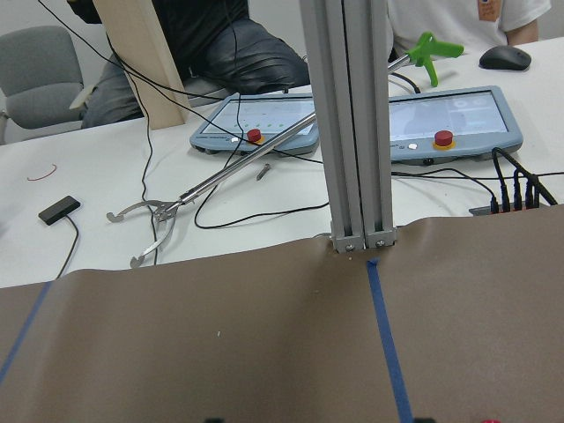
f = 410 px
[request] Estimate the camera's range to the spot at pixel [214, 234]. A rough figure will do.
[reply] Its depth is about 27 inches.
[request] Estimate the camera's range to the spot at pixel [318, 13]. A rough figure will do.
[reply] Its depth is about 12 inches.
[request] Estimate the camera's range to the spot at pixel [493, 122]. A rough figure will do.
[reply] Its depth is about 28 inches.
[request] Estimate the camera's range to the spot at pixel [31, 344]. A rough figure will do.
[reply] Its depth is about 17 inches.
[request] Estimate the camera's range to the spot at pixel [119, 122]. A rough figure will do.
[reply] Its depth is about 46 inches.
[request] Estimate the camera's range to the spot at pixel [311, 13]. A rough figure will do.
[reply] Its depth is about 12 inches.
